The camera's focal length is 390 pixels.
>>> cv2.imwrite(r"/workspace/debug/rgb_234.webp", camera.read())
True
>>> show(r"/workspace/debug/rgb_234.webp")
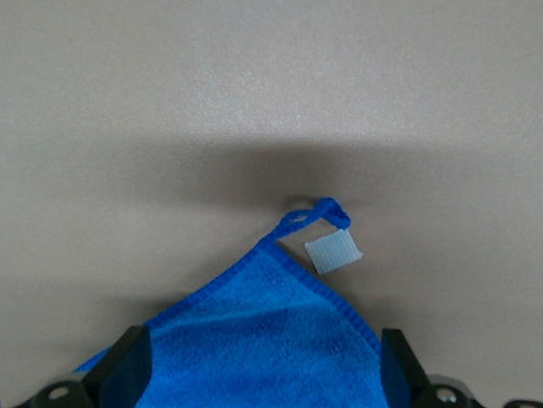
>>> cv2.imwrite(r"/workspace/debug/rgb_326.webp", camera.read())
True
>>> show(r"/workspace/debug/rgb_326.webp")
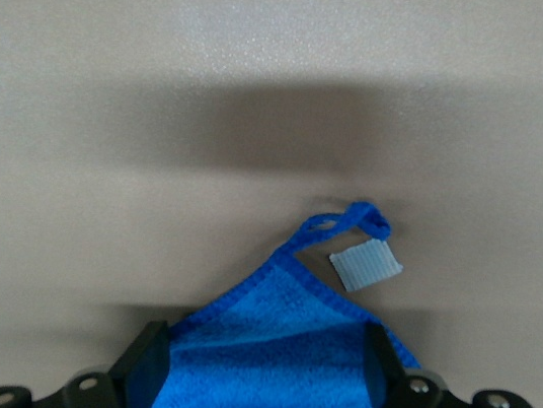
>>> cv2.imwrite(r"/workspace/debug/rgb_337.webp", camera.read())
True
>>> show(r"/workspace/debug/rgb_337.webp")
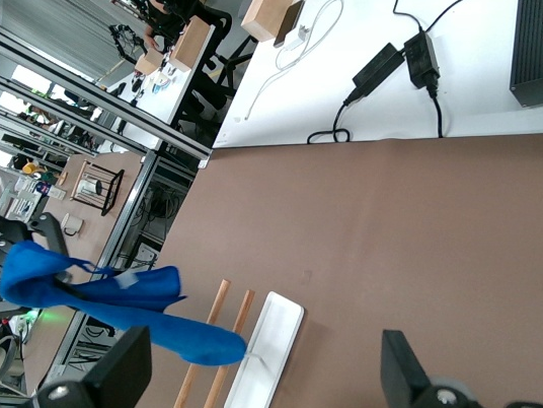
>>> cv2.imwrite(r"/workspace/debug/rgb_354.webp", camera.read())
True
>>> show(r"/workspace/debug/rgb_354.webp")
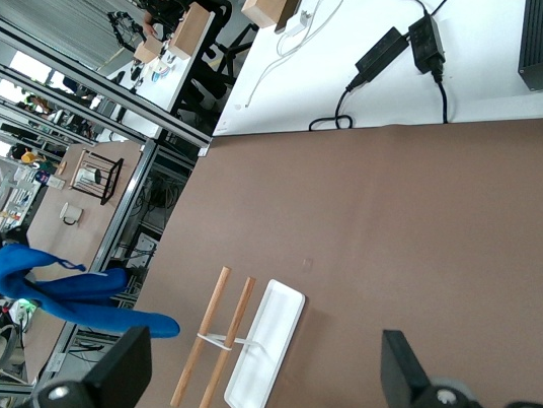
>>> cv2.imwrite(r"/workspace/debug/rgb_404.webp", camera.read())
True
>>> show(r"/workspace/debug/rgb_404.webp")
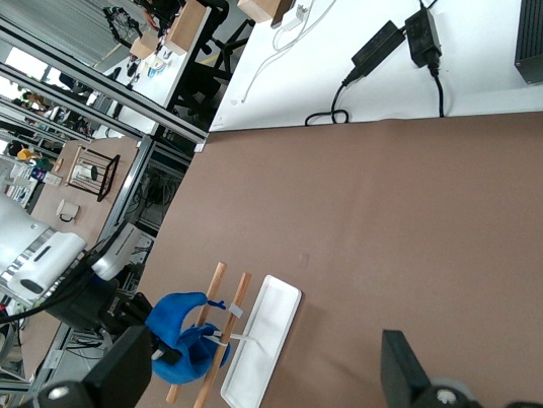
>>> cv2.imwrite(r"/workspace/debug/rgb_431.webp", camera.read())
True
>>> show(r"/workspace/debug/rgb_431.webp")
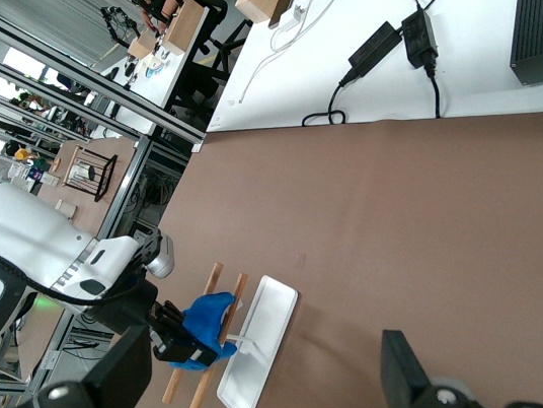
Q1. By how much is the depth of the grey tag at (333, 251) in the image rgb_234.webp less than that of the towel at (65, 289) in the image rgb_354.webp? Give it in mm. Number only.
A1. 313

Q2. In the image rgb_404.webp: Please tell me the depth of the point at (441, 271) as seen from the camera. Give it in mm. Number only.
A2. 512

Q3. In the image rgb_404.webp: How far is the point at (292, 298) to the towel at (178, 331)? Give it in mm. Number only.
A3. 236

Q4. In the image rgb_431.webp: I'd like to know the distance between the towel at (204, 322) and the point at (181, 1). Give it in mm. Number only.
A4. 1897

